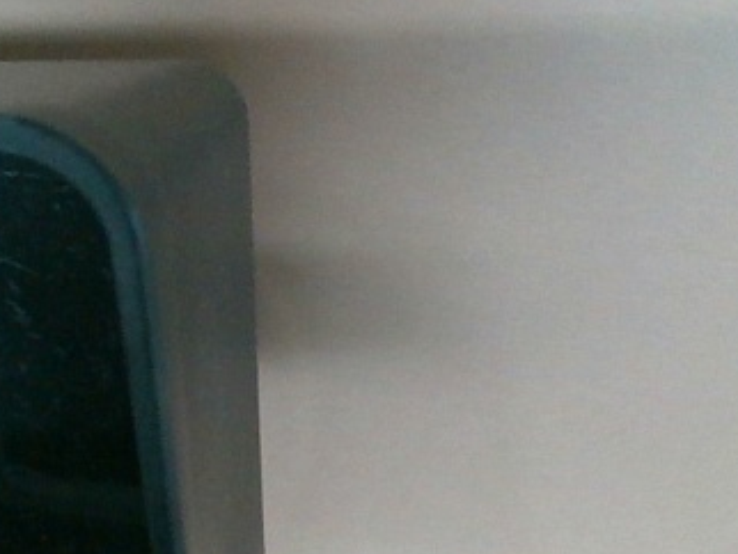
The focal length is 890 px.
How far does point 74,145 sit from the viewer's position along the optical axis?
3.77 inches

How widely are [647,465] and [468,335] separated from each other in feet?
0.238

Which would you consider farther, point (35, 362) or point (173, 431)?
point (35, 362)

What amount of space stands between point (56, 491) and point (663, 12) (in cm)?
19.5

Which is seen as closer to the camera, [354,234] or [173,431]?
[173,431]

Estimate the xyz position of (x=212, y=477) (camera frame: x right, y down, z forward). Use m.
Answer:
(-0.025, 0.032, 0.139)

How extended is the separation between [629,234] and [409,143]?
0.066 meters

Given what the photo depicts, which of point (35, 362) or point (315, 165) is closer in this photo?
point (35, 362)

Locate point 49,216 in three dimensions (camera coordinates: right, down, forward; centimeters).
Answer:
(-7.0, -1.3, 18.8)

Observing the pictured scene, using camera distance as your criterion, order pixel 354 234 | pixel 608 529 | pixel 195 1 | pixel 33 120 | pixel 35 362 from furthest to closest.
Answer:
pixel 608 529 → pixel 354 234 → pixel 195 1 → pixel 35 362 → pixel 33 120

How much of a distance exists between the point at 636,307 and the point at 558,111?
0.063 m

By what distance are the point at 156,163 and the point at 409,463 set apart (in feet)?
0.648

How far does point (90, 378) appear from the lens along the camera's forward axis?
208mm

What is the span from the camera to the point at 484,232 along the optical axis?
0.255 meters

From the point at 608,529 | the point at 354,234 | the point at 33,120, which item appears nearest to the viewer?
the point at 33,120

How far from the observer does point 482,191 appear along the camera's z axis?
0.250 metres

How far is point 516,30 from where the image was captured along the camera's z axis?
23.3 cm

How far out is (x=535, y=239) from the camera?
0.839 feet

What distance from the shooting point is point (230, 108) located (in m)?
0.182

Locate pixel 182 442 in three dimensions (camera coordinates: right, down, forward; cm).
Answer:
(-2.5, 2.2, 11.7)

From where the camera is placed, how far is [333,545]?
30.4 cm

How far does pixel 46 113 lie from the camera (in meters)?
0.100

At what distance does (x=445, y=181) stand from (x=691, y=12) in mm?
72
